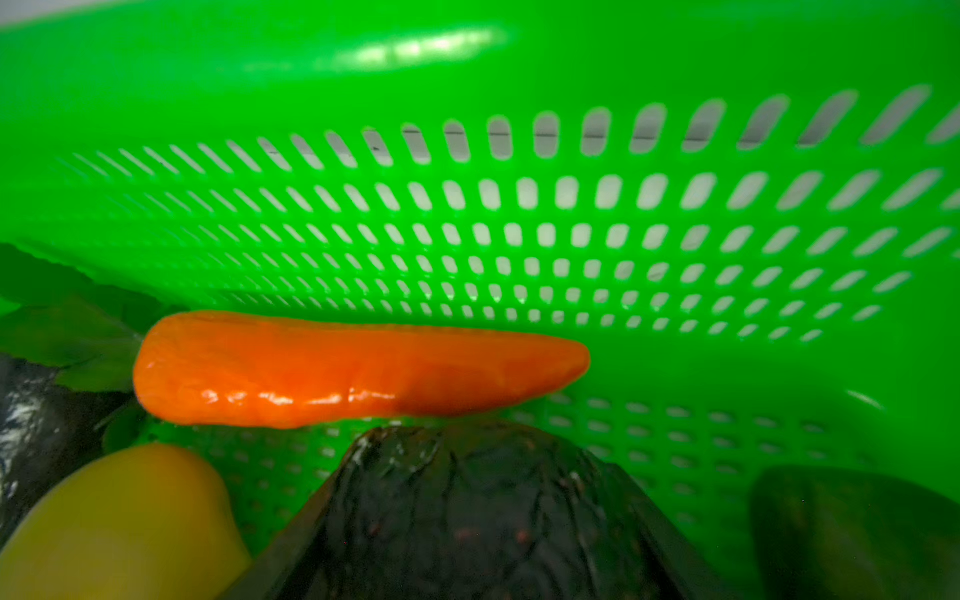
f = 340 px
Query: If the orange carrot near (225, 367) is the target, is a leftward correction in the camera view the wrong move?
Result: no
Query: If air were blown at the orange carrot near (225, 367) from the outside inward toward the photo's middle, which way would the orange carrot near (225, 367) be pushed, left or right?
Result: right
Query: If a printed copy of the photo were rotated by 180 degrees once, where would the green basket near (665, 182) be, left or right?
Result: left
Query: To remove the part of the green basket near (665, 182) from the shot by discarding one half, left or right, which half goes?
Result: right
